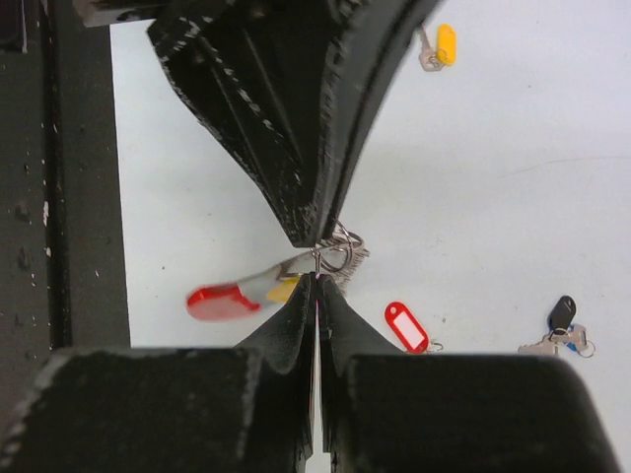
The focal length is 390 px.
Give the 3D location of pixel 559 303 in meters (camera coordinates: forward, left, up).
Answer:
(0.389, -0.244, -0.065)

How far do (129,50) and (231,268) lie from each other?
174 millimetres

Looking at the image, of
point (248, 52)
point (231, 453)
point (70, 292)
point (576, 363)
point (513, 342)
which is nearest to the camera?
point (231, 453)

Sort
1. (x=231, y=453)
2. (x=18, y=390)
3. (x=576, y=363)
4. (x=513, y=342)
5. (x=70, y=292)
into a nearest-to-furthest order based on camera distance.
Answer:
(x=231, y=453)
(x=18, y=390)
(x=70, y=292)
(x=513, y=342)
(x=576, y=363)

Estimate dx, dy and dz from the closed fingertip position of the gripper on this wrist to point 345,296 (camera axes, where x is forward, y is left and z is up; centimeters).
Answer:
(15.8, -2.1, -2.8)

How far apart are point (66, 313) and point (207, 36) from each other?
0.217 meters

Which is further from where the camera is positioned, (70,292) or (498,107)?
(498,107)

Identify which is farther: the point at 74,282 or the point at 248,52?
the point at 74,282

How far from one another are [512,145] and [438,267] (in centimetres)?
16.9

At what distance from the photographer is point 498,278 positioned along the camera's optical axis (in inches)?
14.49

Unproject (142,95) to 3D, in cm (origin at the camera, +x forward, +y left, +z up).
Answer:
(27.5, 12.8, 10.4)

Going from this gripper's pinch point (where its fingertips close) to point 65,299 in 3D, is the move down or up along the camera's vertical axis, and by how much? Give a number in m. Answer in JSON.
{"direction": "down", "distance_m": 0.021}

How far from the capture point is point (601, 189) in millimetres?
447

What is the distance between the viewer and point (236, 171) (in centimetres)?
29.1

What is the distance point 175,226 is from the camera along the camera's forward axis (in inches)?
10.60

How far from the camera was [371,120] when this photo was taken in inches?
4.77

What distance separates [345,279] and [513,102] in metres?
0.285

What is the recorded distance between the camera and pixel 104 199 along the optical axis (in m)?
0.260

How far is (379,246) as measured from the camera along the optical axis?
32.5 cm

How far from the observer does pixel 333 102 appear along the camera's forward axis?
0.097 meters

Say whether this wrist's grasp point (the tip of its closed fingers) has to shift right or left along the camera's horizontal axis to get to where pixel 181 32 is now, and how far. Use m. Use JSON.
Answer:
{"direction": "left", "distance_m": 0.036}

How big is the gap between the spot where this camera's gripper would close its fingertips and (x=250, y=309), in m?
0.141

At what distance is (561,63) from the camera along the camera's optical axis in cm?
45.8

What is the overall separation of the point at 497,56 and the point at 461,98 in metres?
0.082

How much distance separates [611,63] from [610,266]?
27.3cm

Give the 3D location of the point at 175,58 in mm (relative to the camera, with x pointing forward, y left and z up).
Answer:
(114, 43, 54)
